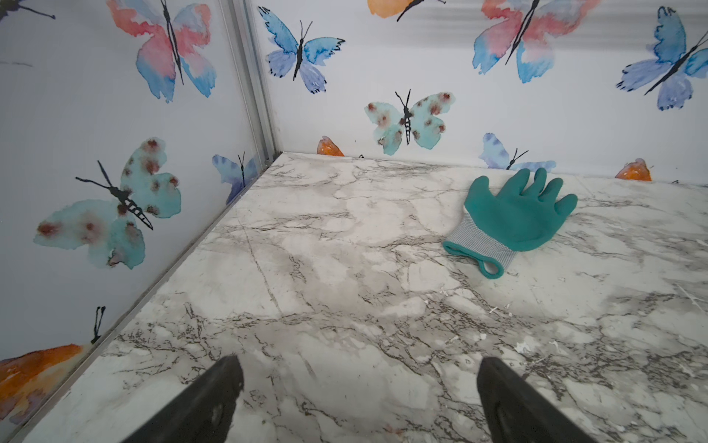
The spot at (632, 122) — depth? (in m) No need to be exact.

Roughly 0.38 metres.

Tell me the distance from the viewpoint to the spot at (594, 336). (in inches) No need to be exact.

Roughly 8 inches.

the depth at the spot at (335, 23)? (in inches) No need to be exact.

Roughly 15 inches.

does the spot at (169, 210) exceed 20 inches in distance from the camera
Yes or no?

No.

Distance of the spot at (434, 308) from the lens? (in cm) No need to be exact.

Roughly 23 centimetres.

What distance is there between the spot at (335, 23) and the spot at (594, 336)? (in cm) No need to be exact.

Roughly 48 centimetres.

